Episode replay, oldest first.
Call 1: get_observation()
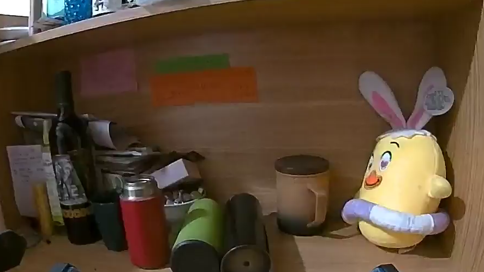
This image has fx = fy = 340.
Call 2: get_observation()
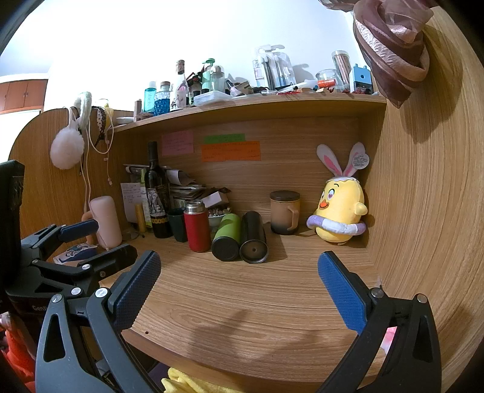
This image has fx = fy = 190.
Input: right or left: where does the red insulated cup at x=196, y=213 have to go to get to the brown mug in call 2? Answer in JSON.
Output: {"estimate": "right"}
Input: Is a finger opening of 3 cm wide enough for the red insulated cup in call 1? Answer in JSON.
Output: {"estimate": false}
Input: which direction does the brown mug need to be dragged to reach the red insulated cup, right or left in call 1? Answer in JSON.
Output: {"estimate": "left"}
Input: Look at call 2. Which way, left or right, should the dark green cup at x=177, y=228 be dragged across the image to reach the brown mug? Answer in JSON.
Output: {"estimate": "right"}
